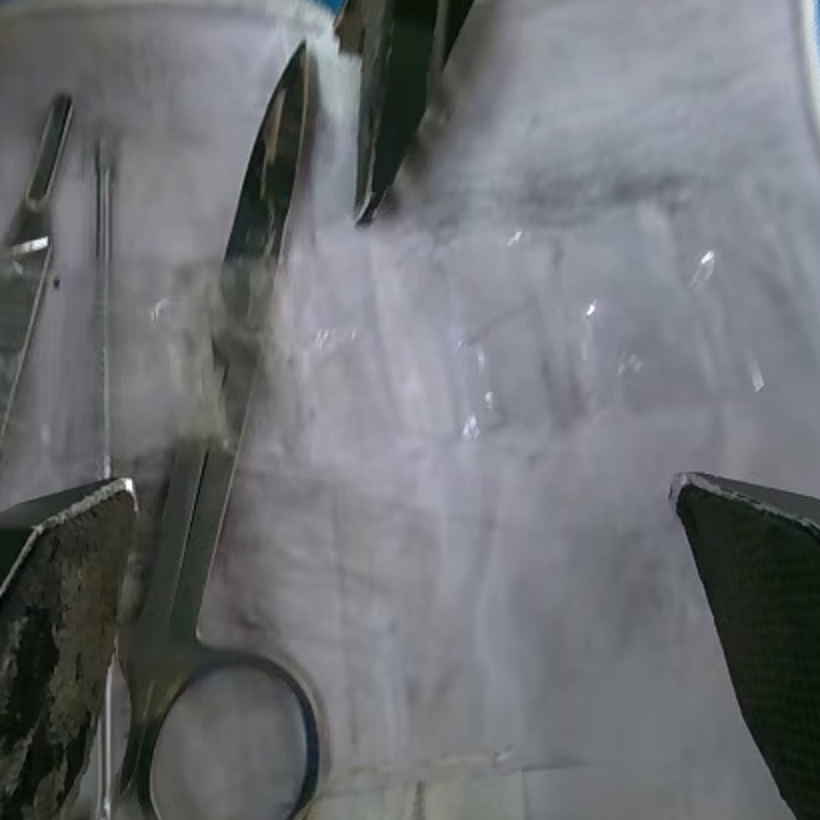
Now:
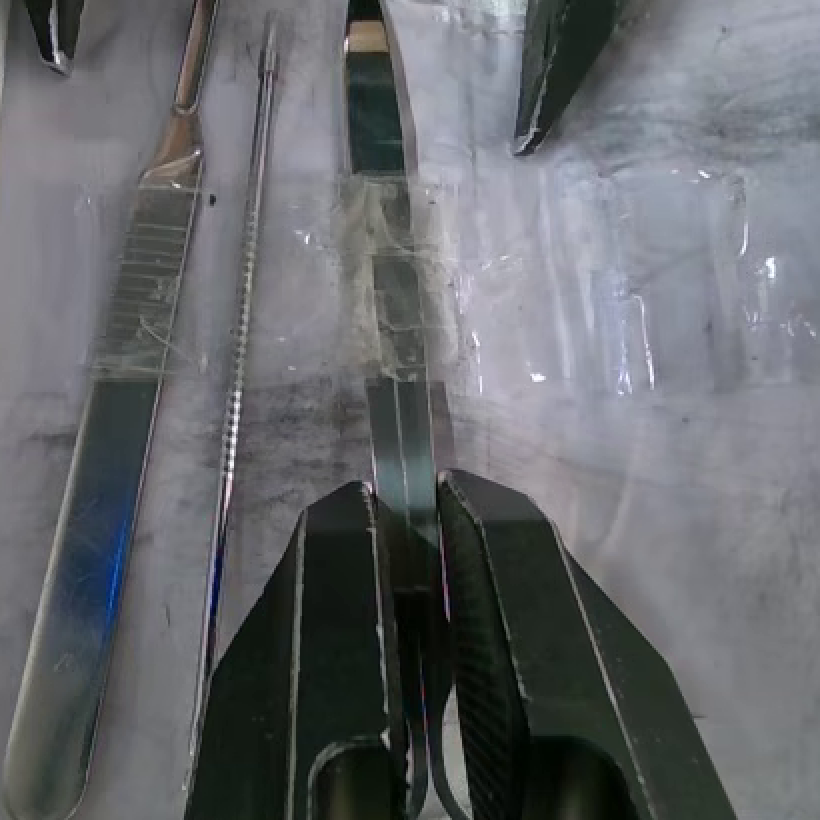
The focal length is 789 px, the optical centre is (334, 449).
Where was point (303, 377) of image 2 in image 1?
[146, 450]
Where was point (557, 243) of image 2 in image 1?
[393, 303]
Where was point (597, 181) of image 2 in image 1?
[433, 249]
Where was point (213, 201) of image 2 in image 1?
[57, 284]
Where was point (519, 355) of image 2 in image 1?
[364, 415]
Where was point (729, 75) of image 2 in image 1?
[537, 153]
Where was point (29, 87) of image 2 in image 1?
out of view
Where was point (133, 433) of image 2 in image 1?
out of view
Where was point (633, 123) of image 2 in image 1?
[462, 198]
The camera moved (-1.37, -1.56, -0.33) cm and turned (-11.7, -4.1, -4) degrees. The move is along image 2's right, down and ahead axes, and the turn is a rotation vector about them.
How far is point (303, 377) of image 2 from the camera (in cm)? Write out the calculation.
Match in image 1: (146, 450)
Lens distortion: small
Corrected for the turn = (146, 450) rotated by (11.7, 4.1, 4) degrees = (207, 276)
Shift in y = 276 - 377 = -101 px
Pixels from centre = 276 - 449 = -173 px
Depth = (focal length × move down - pixels from centre × move ahead) / shift = (789 × (-1.56) - (-173) × (-0.33)) / (-101) = (-1230.84 - 57.09) / (-101) = -1287.93 / (-101) = 12.8 cm
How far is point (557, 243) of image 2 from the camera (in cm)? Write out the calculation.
Match in image 1: (393, 303)
Lens distortion: small
Corrected for the turn = (393, 303) rotated by (11.7, 4.1, 4) degrees = (472, 132)
Shift in y = 132 - 243 = -111 px
Pixels from centre = 132 - 449 = -317 px
Depth = (focal length × move down - pixels from centre × move ahead) / shift = (789 × (-1.56) - (-317) × (-0.33)) / (-111) = (-1230.84 - 104.61) / (-111) = -1335.45 / (-111) = 12.0 cm
